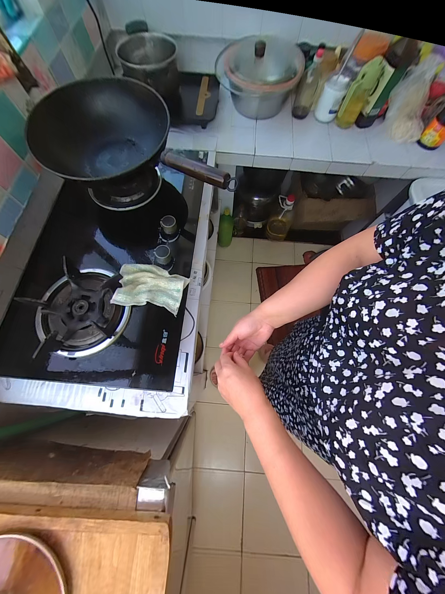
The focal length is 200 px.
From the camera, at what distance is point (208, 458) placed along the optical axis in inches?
41.06

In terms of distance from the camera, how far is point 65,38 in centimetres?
61.5

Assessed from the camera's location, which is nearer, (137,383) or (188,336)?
(137,383)

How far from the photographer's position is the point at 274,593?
89.2cm

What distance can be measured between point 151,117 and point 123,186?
0.672 ft

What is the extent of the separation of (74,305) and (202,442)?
976mm

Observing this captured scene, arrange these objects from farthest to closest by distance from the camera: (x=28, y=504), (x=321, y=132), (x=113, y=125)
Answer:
(x=321, y=132) > (x=113, y=125) > (x=28, y=504)

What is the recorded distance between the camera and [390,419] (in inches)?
7.42

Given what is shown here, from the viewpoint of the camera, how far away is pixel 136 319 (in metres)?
0.476

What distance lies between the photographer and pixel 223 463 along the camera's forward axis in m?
1.043

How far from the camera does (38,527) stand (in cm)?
32.1

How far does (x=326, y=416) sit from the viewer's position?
0.843 ft

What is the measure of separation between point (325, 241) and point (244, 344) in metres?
1.340

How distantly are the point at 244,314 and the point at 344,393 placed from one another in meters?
1.146

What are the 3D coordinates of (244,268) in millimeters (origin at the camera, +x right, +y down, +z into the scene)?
(159, -201, 1434)

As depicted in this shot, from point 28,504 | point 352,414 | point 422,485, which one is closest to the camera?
point 422,485

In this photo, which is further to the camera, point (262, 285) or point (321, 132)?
point (262, 285)

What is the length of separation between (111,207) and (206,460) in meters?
1.219

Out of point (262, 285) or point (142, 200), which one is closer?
point (142, 200)

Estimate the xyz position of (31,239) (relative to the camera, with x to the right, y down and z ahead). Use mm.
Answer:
(-594, -178, 626)

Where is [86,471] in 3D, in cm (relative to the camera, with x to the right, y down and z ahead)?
(-26.7, 34.1, 39.3)

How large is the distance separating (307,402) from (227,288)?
3.420 feet

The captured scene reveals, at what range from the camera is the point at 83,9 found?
2.129 ft
